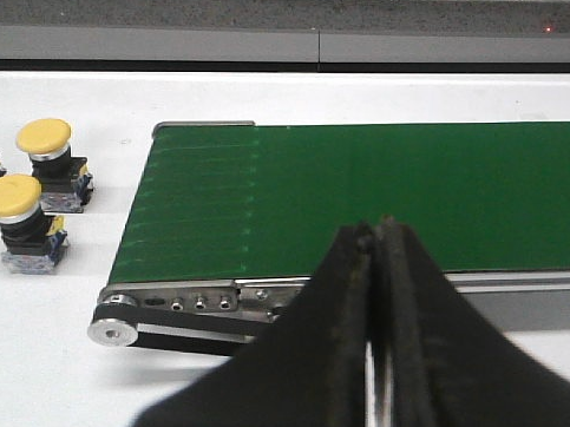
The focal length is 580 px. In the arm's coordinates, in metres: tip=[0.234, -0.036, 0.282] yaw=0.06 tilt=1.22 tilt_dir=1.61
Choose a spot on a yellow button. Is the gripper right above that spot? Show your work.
Yellow button: at (43, 136)
Spot straight below the gripper: below the image
Error right in the image ≈ -0.229 m
Error up in the image ≈ 0.264 m
Image right, in the arm's axes = (cos(yaw), sin(yaw)) = (cos(0.06), sin(0.06)) = (0.998, 0.060)
Image up, in the arm's axes = (-sin(yaw), cos(yaw)) = (-0.060, 0.998)
Move = error right * image right + error up * image up = -0.229 * (0.998, 0.060) + 0.264 * (-0.060, 0.998) = (-0.244, 0.250) m
Target = tip + move = (0.234, -0.036) + (-0.244, 0.250) = (-0.010, 0.214) m
Distance to move = sqrt((-0.244)^2 + 0.250^2) = 0.349 m
Lined up (within 0.02 m)? 0.349 >= 0.02, so no
